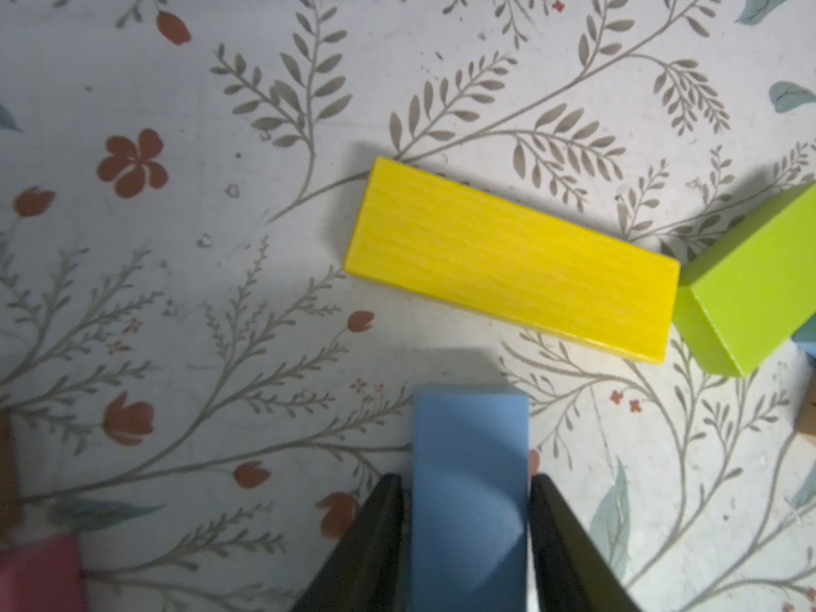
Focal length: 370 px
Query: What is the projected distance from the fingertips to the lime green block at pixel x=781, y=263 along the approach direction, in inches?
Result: 1.6
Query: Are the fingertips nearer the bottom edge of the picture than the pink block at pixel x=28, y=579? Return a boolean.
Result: False
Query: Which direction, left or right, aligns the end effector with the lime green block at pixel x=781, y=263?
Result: right
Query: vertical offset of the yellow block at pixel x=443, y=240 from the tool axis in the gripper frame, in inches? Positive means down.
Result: -2.2
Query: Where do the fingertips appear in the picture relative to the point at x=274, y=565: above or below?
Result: Above
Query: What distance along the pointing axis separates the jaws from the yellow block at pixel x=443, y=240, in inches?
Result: 1.0
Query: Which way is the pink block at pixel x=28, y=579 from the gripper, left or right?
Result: left
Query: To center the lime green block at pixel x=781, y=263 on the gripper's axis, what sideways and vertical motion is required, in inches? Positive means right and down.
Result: 3.8, -1.7
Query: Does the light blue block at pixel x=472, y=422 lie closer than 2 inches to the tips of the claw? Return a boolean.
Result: True
